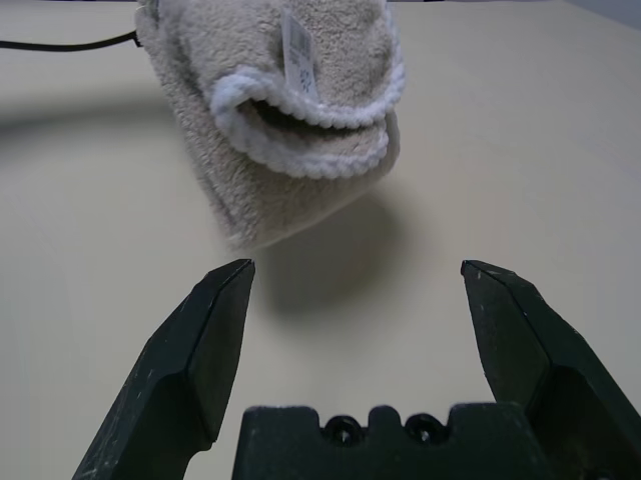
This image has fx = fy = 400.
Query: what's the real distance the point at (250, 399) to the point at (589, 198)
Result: 36.6cm.
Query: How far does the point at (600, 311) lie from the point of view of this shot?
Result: 26.9cm.
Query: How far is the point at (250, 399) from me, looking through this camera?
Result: 19.3cm.
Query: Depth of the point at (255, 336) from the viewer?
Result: 21.7cm.
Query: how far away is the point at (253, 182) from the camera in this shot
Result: 16.3cm.
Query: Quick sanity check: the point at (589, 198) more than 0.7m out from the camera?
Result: No.
